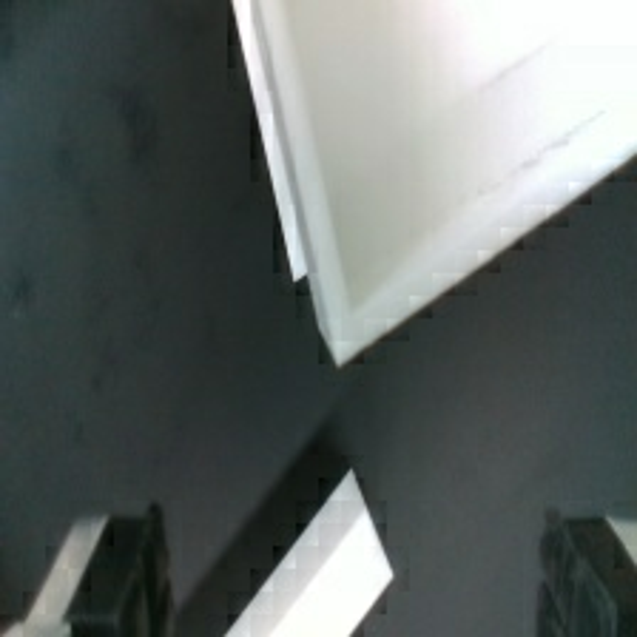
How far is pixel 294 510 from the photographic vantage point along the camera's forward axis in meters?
0.21

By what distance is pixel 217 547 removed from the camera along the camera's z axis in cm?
20.6

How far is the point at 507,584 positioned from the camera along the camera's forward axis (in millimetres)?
228

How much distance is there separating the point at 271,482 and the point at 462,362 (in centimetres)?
9.6

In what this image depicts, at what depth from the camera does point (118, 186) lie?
0.19m

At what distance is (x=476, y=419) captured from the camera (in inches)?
8.66

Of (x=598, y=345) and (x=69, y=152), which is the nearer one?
(x=69, y=152)

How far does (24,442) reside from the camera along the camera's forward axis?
0.19 meters

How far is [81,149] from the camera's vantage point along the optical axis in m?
0.19

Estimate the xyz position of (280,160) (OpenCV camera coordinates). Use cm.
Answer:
(-1.9, -3.8, 19.9)

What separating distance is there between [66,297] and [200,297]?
55mm

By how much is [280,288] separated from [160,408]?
60 millimetres

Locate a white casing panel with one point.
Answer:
(456,143)

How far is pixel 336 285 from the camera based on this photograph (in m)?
0.08

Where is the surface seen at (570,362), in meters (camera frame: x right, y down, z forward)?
(0.123, 0.014, 0.225)
